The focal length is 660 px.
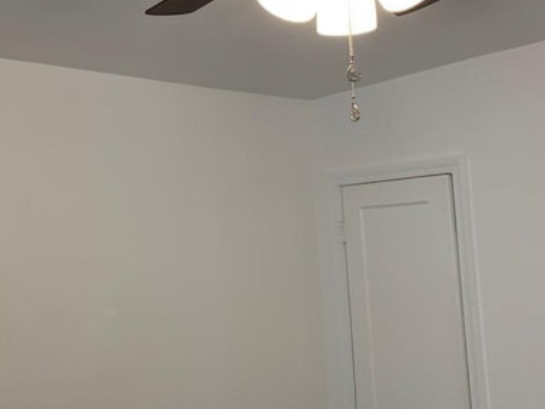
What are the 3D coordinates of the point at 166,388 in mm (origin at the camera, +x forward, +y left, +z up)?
(2580, 416, -716)

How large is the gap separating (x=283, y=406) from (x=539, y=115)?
1599 millimetres

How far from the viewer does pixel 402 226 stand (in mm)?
2847

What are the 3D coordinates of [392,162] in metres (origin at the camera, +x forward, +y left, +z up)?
(2.86, -0.51, 0.18)

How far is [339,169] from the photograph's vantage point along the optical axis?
3078 millimetres

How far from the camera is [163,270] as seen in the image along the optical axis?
2610 millimetres

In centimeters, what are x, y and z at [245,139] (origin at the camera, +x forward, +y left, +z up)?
(294, 12, 29)

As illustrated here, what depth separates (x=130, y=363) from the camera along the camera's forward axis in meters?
2.48

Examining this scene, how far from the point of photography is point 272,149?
10.00 feet

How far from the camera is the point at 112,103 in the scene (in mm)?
2500

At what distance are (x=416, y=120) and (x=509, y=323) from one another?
86 centimetres

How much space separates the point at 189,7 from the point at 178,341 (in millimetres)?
1613

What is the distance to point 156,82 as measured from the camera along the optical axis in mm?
2636

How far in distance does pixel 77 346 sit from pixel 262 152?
120cm

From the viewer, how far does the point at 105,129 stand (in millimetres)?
2477

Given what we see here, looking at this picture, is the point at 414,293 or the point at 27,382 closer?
the point at 27,382

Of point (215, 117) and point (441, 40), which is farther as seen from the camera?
point (215, 117)

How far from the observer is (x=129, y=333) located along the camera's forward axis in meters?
2.48

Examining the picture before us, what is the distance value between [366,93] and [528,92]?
71cm

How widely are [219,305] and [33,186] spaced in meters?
0.94
